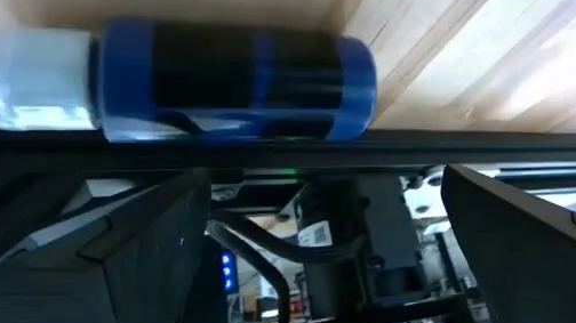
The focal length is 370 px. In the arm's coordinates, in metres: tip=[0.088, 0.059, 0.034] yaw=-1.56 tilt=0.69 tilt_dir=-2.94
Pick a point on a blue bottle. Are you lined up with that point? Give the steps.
Blue bottle: at (183, 80)
Spot straight below the gripper: (328, 140)
Error right in the image ≈ -0.037 m
Error up in the image ≈ 0.029 m
Image right, in the arm's axes = (cos(yaw), sin(yaw)) = (cos(-1.56), sin(-1.56)) = (0.011, -1.000)
Image up, in the arm's axes = (-sin(yaw), cos(yaw)) = (1.000, 0.011)
Move = error right · image right + error up · image up = -0.037 · (0.011, -1.000) + 0.029 · (1.000, 0.011) = (0.029, 0.037) m
New position = tip + move = (0.088, 0.059) + (0.029, 0.037) = (0.117, 0.096) m
Distance to move = √(0.029² + 0.037²) = 0.047 m
Lined up (within 0.02 m)? 0.047 ≥ 0.02, so no
